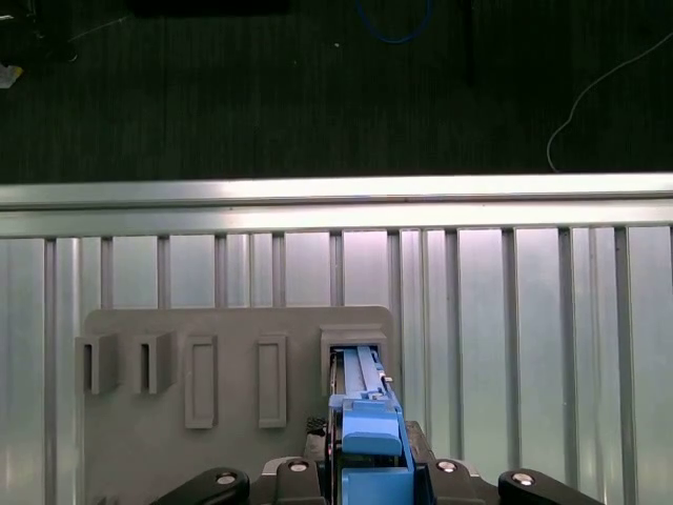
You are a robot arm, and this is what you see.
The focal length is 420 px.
The camera is separated from pixel column 284, row 261 by 29 centimeters.
The 3D distance between pixel column 284, row 261 and pixel column 351, row 134 comes to 91 centimeters.
Of pixel column 431, row 297 and pixel column 351, row 134, the one farther from the camera is pixel column 351, row 134.
The distance from the camera to pixel column 77, row 164 is 112 centimeters.
